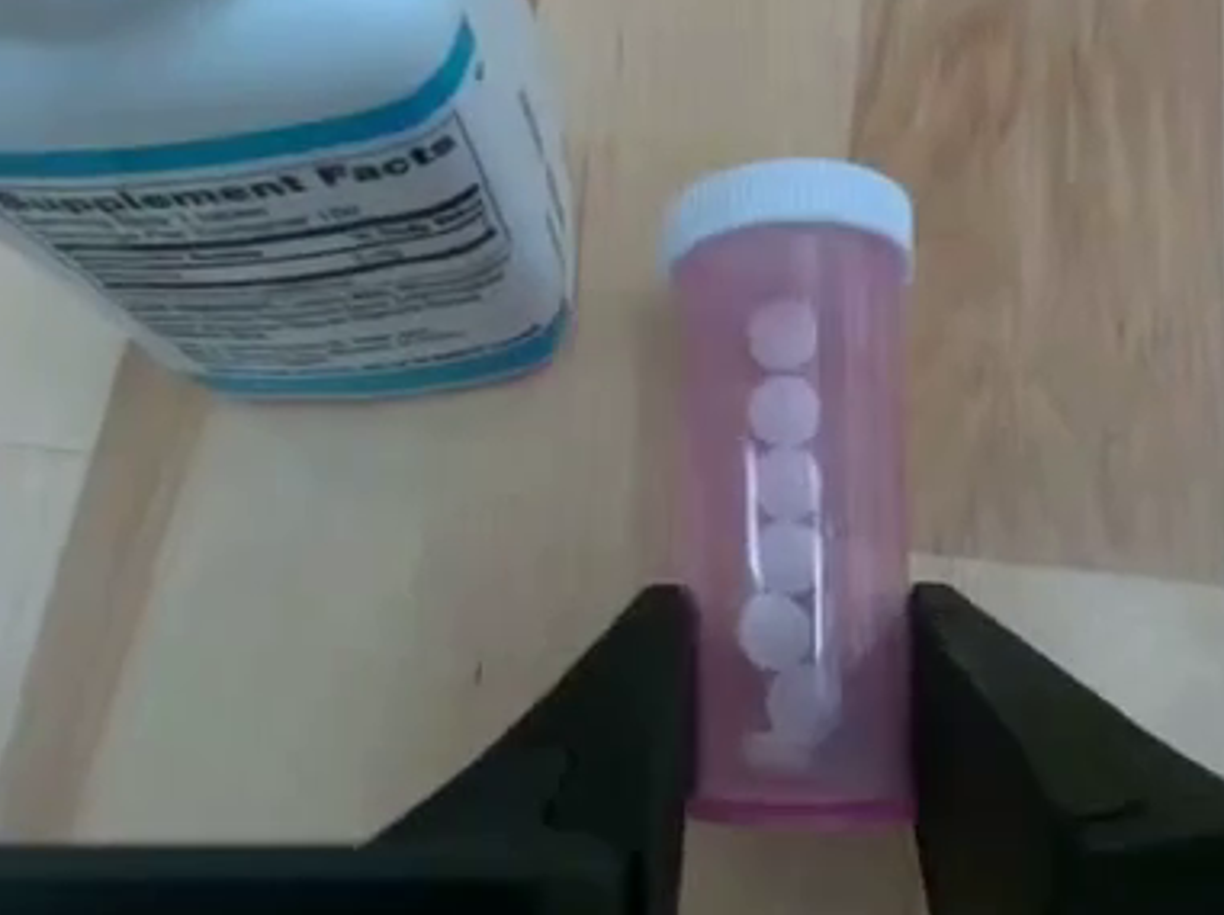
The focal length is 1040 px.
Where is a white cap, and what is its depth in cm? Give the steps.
Pixel: (843, 194)
Edges: (674, 210), (911, 220)
Size in pixels = sqrt((911 - 674)**2 + (220 - 210)**2) = 237 px
True size ~ 2.3 cm
Depth = focal length * true size / size in pixels = 1040 * 2.3 / 237 = 10.1 cm
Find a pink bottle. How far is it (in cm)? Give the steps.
Pixel: (785, 248)
Edges: (787, 162), (787, 823)
Size in pixels = 823 - 162 = 661 px
True size ~ 6.0 cm
Depth = focal length * true size / size in pixels = 1040 * 6.0 / 661 = 9.4 cm
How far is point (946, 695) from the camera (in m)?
0.082
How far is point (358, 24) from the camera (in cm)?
7.1
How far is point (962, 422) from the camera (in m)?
0.121
